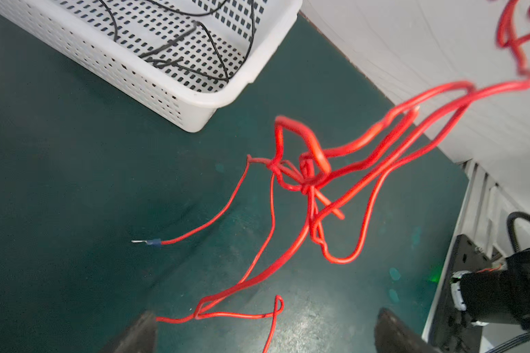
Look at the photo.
In this image, how far are the gripper's fingertips from the perforated white plastic basket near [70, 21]? Reply in plain English.
Straight-line range from the fingertips to the perforated white plastic basket: 9.9 inches.
